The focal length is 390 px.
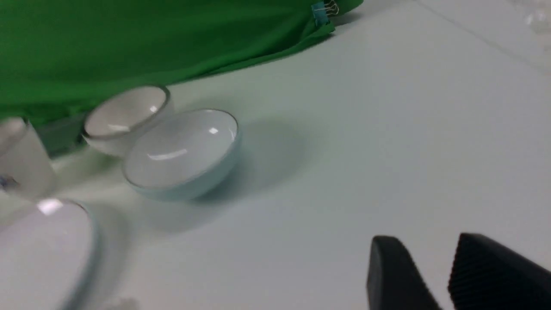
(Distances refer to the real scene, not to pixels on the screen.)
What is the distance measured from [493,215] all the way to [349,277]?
0.373ft

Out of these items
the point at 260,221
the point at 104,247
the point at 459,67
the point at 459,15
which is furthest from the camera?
the point at 459,15

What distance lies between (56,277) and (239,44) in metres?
0.416

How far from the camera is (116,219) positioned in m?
0.414

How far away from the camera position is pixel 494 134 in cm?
35.3

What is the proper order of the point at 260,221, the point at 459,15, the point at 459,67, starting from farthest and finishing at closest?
1. the point at 459,15
2. the point at 459,67
3. the point at 260,221

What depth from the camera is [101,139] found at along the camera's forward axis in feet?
1.438

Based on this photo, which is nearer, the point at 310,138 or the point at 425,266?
the point at 425,266

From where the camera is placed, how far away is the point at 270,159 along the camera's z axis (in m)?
0.415

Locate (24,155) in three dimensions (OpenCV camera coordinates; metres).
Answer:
(-0.293, -0.008, 0.444)

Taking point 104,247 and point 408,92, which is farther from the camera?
point 408,92

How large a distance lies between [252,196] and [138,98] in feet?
0.774

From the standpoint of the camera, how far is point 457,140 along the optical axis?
14.14 inches

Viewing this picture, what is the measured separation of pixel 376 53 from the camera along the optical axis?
55.0 centimetres

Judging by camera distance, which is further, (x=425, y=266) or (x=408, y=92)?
(x=408, y=92)

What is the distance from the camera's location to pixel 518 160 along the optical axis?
32.0cm

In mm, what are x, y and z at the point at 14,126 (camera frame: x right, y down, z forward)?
(-323, -43, 470)

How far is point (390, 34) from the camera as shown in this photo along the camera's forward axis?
1.939ft

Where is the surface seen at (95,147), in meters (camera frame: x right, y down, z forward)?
(-0.215, -0.017, 0.450)

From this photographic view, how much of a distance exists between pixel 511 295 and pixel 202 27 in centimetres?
59.2

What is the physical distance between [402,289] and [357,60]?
494 millimetres

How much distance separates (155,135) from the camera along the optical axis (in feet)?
1.448

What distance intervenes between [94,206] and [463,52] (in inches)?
18.85
